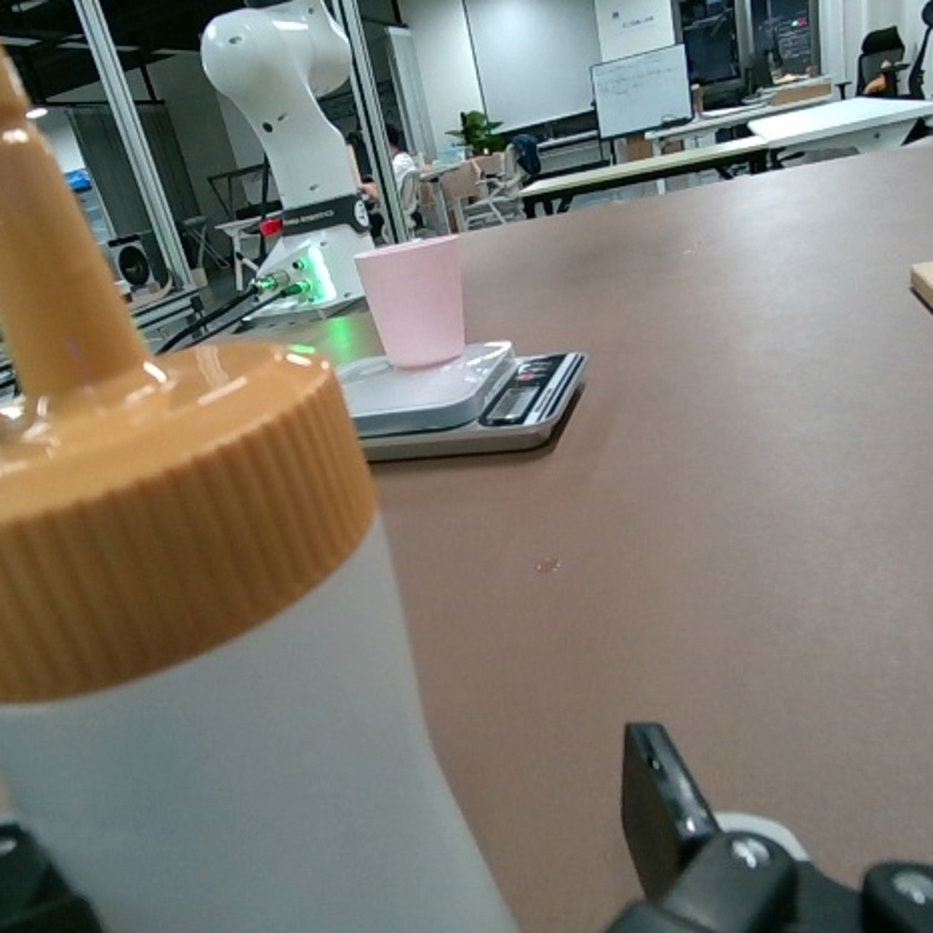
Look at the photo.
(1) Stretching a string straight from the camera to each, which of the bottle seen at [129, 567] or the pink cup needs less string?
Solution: the bottle
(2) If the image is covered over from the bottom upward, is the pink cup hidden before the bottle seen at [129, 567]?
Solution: no
